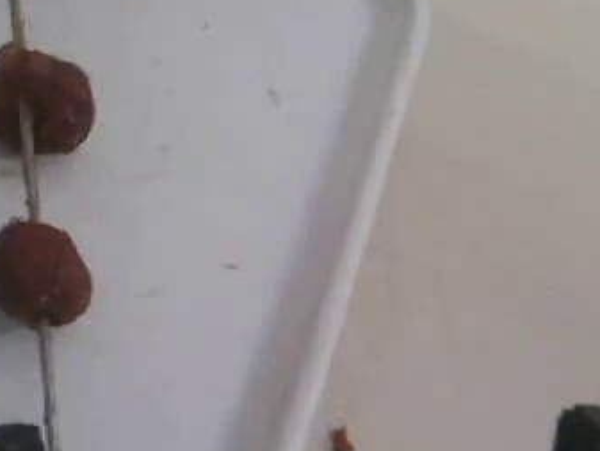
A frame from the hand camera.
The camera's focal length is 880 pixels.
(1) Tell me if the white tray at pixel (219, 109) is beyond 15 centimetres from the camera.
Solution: Yes.
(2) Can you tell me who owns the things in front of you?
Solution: No, I can't tell who owns them from a photo.
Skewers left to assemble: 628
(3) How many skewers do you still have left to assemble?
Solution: 628 skewers.
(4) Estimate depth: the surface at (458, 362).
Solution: About 26.6 centimetres.
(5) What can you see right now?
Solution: I see two reddish-brown lumps on a thin stick, a white tray with some specks on it, a small reddish-brown bit near the bottom, and dark gripper tips at the lower edges.
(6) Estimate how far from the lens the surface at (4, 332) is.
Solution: About 21.3 centimetres.
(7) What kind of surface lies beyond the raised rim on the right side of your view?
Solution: It is a plain, pale beige surface.
